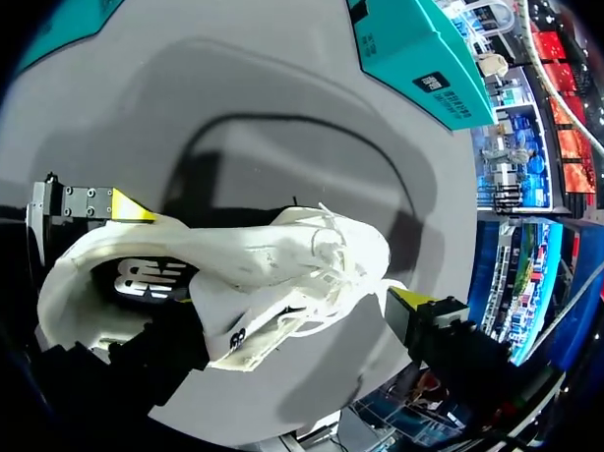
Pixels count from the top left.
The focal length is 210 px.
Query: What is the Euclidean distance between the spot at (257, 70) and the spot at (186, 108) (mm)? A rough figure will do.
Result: 90
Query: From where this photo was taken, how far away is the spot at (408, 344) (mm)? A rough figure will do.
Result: 80
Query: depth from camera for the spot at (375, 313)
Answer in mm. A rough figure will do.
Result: 293
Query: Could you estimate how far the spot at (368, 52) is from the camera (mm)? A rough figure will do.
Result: 226
